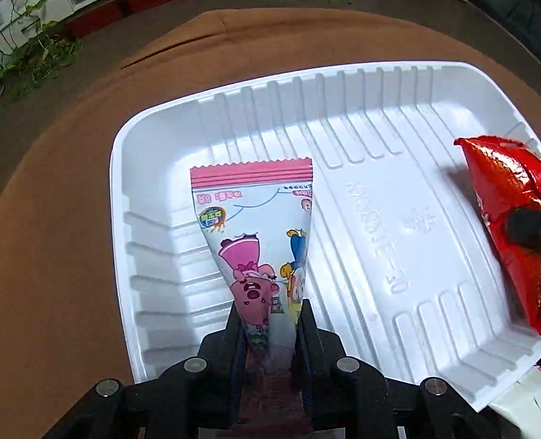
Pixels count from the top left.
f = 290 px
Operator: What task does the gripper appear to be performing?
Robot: Handling a snack packet over a container
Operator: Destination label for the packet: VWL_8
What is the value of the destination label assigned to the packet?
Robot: The destination label assigned to the packet is VWL_8.
Operator: Can you measure the white ribbed plastic tray located at (232, 109) to the red bag located at (514, 199), in cm? Answer in a sentence.
Robot: The distance of the white ribbed plastic tray located at (232, 109) from the red bag located at (514, 199) is about 18.6 centimeters.
Operator: Next: the spot at pixel (230, 65) or the spot at pixel (327, 246), which is closer to the camera? Answer in a sentence.
Robot: For the spot at pixel (230, 65) versus the spot at pixel (327, 246), closer to the camera is the spot at pixel (327, 246).
Operator: At what distance from the camera does the white ribbed plastic tray located at (232, 109) appear, in cm? Answer in a sentence.
Robot: Seen from the camera, the white ribbed plastic tray located at (232, 109) lies at a depth of 17.2 centimeters.
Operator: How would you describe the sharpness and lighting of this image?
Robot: The image is reasonably sharp and is lit by soft, even light.
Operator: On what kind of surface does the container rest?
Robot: It rests on a brown surface with a curved edge.
